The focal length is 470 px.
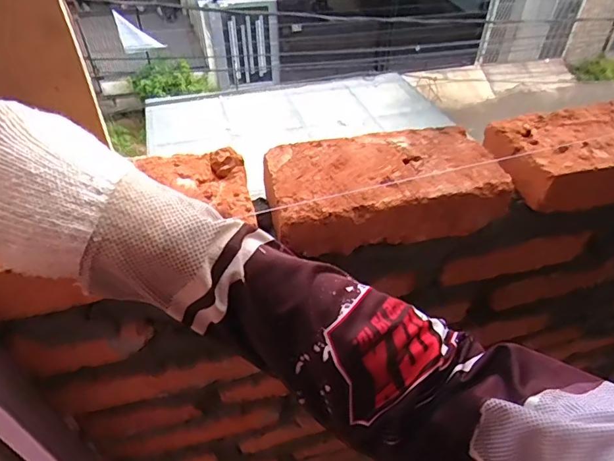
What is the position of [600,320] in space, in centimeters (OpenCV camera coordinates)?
(43.2, 13.2, 65.6)

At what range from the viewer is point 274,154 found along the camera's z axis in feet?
1.336

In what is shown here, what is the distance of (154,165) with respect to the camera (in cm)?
38.9

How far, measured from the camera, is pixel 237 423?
22.37 inches

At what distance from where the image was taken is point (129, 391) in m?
0.443

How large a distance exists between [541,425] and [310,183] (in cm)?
23.3

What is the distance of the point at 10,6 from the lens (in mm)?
315

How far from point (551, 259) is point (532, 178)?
134 mm

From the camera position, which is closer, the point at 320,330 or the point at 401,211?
the point at 320,330

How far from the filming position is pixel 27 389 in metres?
0.378

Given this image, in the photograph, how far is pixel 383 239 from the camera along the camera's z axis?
1.272 feet

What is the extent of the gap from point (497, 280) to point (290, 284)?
12.63 inches

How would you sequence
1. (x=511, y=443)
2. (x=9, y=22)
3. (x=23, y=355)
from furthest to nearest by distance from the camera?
(x=23, y=355) → (x=9, y=22) → (x=511, y=443)

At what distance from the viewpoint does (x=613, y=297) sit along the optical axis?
61.8 cm

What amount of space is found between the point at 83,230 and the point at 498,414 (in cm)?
23.7

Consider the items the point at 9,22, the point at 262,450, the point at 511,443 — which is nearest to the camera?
the point at 511,443

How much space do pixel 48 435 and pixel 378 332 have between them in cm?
30.3

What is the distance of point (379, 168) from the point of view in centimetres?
39.3

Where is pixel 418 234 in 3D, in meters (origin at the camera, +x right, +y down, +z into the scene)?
(0.096, 0.003, 0.396)

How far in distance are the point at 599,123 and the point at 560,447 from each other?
372mm

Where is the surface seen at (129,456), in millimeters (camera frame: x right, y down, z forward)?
(-204, 261, 559)

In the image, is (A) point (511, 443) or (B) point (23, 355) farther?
(B) point (23, 355)

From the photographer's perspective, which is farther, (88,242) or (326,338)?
(326,338)
